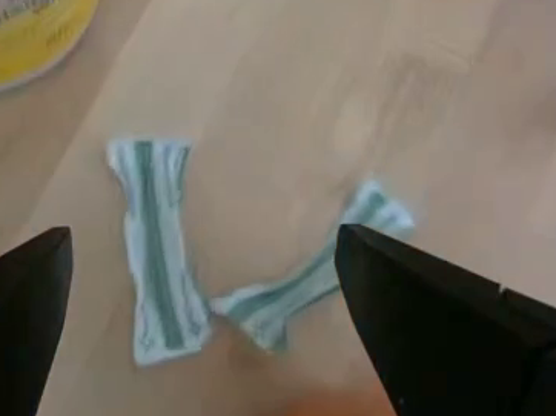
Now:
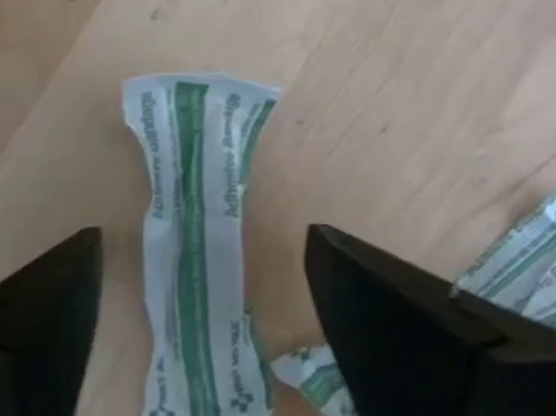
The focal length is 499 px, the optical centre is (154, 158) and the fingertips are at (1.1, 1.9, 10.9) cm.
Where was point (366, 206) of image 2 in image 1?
[255, 199]
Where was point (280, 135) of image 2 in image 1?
[199, 162]
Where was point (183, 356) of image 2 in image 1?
[155, 302]
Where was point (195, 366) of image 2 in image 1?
[164, 308]
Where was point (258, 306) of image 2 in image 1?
[196, 266]
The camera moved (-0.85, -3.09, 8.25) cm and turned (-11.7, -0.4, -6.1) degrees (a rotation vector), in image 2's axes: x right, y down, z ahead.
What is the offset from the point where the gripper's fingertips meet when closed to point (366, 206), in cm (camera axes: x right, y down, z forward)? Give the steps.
Match in image 1: (255, 199)
Lens distortion: small
Corrected for the turn = (255, 199) rotated by (11.7, 0.4, 6.1) degrees = (259, 108)
Shift in x = 259 - 366 = -107 px
Pixels from centre = 259 - 154 = 105 px
Depth = (focal length * move right - pixels from centre * move ahead) / shift = (499 * (-0.85) - 105 * 8.25) / (-107) = (-424.15 - 866.25) / (-107) = -1290.4 / (-107) = 12.1 cm
Right of the camera = (x - centre x) * depth / focal length = (366 - 154) * 12.1 / 499 = 5.1 cm
Down from the camera = (y - centre y) * depth / focal length = (206 - 158) * 12.1 / 499 = 1.2 cm
From the fingertips = (right, down, depth) - fingertips = (5.1, 1.2, 12.1) - (1.1, 1.9, 10.9) = (4.0, -0.7, 1.2) cm
Would closing now pinch that exact spot? maybe
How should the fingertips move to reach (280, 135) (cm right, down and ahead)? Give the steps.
Match in image 1: (199, 162)
Lens distortion: small
Corrected for the turn = (199, 162) rotated by (11.7, 0.4, 6.1) degrees = (208, 64)
Shift in x = 208 - 280 = -72 px
Pixels from centre = 208 - 154 = 54 px
Depth = (focal length * move right - pixels from centre * move ahead) / shift = (499 * (-0.85) - 54 * 8.25) / (-72) = (-424.15 - 445.5) / (-72) = -869.65 / (-72) = 12.1 cm
Right of the camera = (x - centre x) * depth / focal length = (280 - 154) * 12.1 / 499 = 3.1 cm
Down from the camera = (y - centre y) * depth / focal length = (135 - 158) * 12.1 / 499 = -0.6 cm
From the fingertips = (right, down, depth) - fingertips = (3.1, -0.6, 12.1) - (1.1, 1.9, 10.9) = (2.0, -2.5, 1.2) cm
Would closing now pinch that exact spot? no
